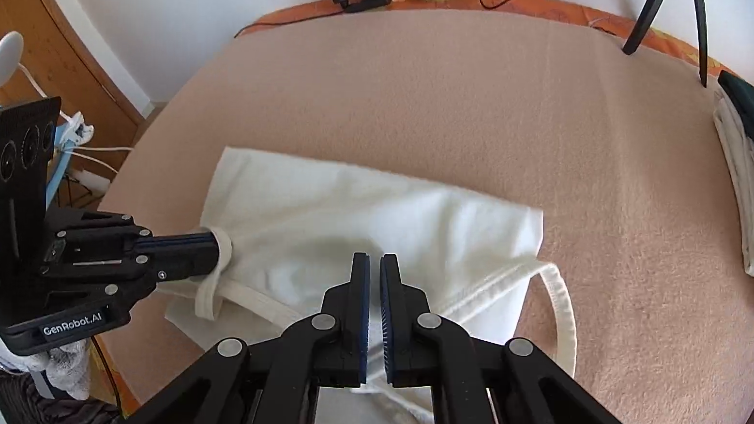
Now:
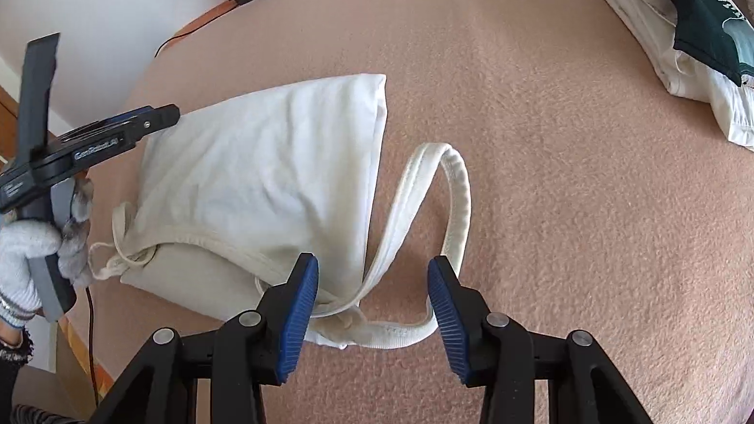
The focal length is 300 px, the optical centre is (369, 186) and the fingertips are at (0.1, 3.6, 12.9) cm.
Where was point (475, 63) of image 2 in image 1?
[617, 211]
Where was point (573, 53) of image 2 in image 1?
[690, 216]
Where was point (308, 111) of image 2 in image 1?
[467, 235]
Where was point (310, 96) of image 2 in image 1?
[471, 216]
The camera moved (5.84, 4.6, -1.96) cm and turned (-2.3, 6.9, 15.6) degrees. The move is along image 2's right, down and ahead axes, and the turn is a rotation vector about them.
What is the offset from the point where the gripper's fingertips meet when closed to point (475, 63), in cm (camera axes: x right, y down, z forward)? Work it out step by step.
Same point in image 1: (617, 211)
Lens distortion: too large to triangulate
Depth by eye ≈ 15.6 cm
Right of the camera ≈ 6.1 cm
Down from the camera ≈ -7.2 cm
Offset = (right, down, depth) − fingertips = (6.1, -7.2, 15.6) − (0.1, 3.6, 12.9) = (6.0, -10.8, 2.7) cm
Would closing now pinch that exact spot? no
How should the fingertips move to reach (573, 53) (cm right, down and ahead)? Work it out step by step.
Same point in image 1: (690, 216)
Lens distortion: too large to triangulate
Depth by eye ≈ 13.9 cm
Right of the camera ≈ 12.6 cm
Down from the camera ≈ -8.2 cm
Offset = (right, down, depth) − fingertips = (12.6, -8.2, 13.9) − (0.1, 3.6, 12.9) = (12.5, -11.8, 1.0) cm
Would closing now pinch that exact spot? no
